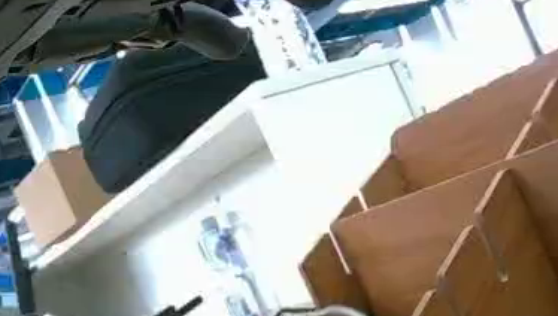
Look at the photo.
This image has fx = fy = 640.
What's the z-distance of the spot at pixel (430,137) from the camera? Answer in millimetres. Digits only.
271

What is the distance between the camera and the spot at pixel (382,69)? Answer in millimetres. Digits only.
648

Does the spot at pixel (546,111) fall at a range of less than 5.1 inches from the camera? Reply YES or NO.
NO

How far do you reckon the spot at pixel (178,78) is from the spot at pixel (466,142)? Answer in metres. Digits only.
0.467

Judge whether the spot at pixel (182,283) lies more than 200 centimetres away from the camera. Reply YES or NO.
NO

